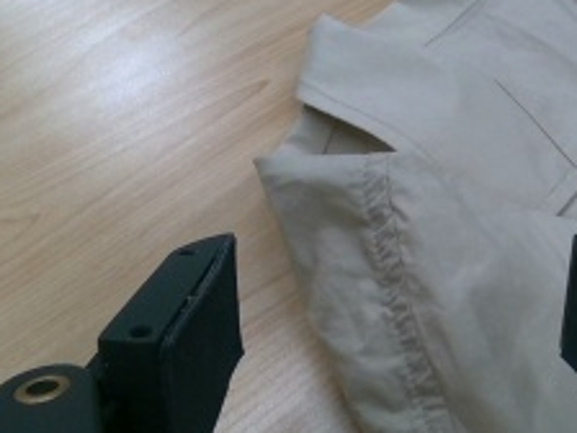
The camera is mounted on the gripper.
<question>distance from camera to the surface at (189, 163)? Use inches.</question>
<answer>7.6 in from the camera.</answer>
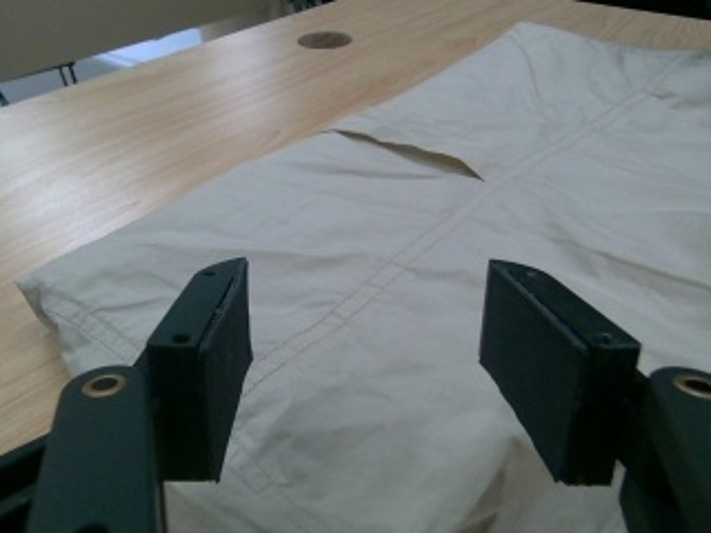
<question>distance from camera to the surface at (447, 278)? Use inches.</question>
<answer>7.4 in from the camera.</answer>
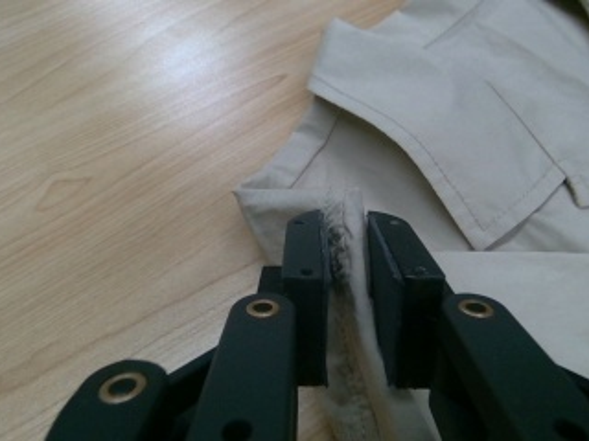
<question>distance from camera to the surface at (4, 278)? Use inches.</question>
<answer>5.3 in from the camera.</answer>
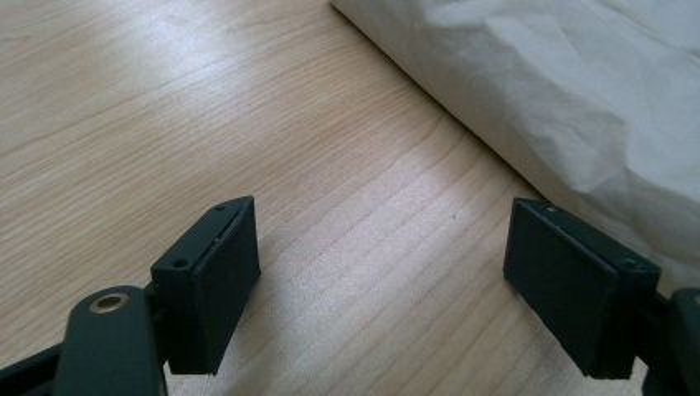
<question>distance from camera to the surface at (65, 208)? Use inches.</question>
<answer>4.4 in from the camera.</answer>
